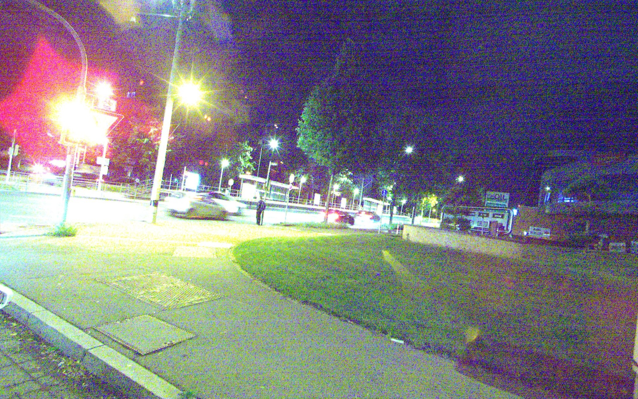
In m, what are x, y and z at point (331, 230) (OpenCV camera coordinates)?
(0.71, 1.38, 21.19)

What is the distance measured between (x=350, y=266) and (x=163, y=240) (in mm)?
5892

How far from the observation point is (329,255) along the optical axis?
7130mm

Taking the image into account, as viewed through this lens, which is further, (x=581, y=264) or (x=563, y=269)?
(x=581, y=264)

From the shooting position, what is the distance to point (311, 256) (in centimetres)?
721

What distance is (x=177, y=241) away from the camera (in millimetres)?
9422

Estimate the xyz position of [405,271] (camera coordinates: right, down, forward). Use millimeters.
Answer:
(1564, 1119, 6051)

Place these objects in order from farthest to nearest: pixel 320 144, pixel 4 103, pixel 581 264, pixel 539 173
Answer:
pixel 539 173
pixel 4 103
pixel 320 144
pixel 581 264

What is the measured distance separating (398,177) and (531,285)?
32.6 m

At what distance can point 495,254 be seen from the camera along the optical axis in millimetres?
7559

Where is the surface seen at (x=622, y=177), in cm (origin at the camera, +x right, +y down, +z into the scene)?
(3681, -360, 3991)

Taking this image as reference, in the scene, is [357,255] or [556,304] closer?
[556,304]

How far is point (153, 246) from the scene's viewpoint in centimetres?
800

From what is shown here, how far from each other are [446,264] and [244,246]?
5376mm

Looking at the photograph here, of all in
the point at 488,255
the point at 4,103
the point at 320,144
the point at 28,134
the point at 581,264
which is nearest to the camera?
the point at 488,255

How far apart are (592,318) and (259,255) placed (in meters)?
6.07

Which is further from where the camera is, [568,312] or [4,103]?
[4,103]

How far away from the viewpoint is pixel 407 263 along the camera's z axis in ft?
21.0

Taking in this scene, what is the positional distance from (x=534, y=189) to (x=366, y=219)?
33.6 meters

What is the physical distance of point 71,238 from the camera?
324 inches

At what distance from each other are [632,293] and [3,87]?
57.7 meters

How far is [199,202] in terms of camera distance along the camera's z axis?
61.9 ft

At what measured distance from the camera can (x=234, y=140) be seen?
5494 centimetres
